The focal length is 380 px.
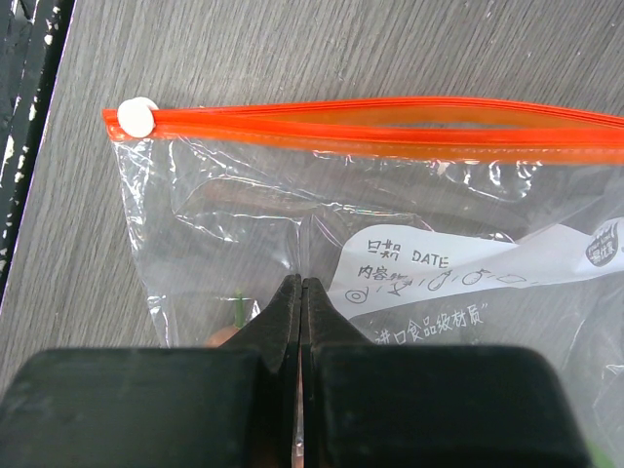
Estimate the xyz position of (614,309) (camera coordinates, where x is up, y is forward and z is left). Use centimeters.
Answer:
(-4.2, 22.1, -18.0)

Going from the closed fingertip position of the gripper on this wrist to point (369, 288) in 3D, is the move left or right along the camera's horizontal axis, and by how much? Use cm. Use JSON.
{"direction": "right", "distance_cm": 3.5}

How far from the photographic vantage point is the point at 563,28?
17.7cm

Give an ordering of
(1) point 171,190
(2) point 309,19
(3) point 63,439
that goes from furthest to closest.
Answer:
(1) point 171,190, (2) point 309,19, (3) point 63,439

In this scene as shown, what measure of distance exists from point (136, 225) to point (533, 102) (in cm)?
21.0

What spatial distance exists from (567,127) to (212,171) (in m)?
0.178

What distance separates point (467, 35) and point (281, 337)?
17.0 cm

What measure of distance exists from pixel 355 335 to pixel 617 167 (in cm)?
19.5

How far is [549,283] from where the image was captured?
211 millimetres

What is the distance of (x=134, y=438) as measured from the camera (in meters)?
0.030

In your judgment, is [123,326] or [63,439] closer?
[63,439]

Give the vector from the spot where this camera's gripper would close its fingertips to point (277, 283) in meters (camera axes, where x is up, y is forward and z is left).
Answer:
(-0.007, 0.066, 0.014)

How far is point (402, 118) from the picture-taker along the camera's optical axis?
185 millimetres

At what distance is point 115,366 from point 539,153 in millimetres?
215

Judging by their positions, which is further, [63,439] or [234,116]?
[234,116]

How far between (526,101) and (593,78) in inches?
1.26

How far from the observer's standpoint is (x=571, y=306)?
0.220 m

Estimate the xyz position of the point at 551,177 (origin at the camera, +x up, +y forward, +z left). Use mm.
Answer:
(32, 202, -130)

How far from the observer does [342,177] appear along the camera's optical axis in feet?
0.662

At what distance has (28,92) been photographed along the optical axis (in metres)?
0.185

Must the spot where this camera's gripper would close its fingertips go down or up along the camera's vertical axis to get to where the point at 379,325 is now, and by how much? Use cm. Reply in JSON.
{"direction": "down", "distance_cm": 3.0}

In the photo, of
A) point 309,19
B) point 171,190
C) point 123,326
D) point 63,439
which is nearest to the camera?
point 63,439

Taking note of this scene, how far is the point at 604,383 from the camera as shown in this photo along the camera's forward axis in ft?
0.771

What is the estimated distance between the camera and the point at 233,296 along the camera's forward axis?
217 millimetres

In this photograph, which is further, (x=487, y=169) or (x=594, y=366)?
(x=594, y=366)

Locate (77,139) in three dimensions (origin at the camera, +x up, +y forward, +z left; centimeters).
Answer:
(5.0, 19.1, 11.6)

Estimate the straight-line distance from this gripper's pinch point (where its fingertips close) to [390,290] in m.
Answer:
0.072
